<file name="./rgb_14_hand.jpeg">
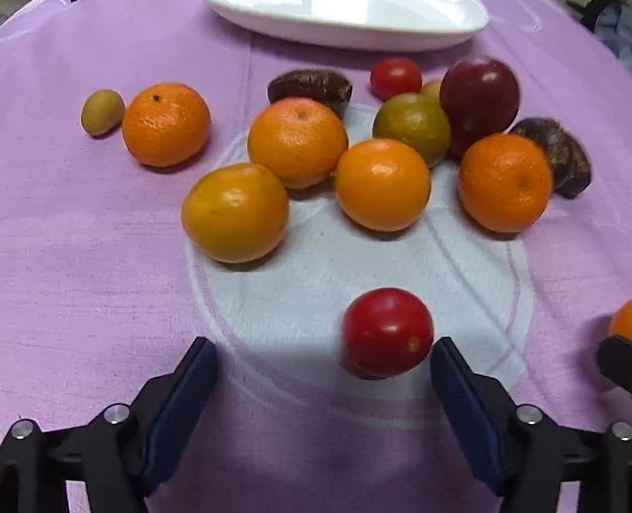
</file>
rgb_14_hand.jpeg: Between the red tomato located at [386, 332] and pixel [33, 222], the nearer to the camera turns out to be the red tomato located at [386, 332].
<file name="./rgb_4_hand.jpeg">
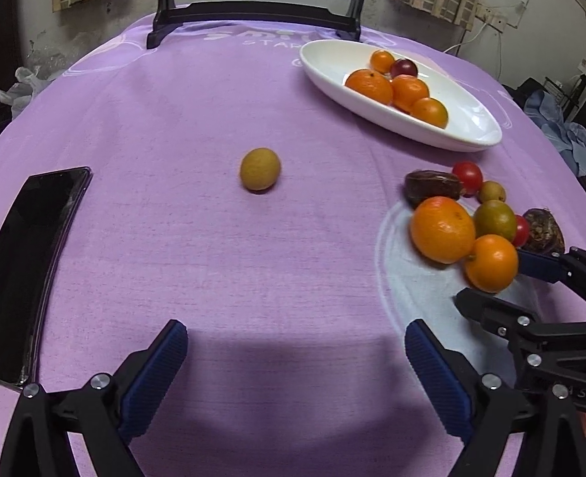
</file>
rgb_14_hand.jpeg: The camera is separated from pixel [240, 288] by 13.3 cm.
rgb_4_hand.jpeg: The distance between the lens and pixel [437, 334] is 13.5 cm.
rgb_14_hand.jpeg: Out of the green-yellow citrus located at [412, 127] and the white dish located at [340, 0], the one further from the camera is the white dish.
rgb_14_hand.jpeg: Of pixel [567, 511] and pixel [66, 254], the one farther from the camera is pixel [66, 254].
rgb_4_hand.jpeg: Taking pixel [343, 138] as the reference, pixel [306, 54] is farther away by 4.9 cm.
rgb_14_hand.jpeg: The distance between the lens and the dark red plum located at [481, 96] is 13.2 cm.
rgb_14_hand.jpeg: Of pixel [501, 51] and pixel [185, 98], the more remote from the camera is pixel [501, 51].
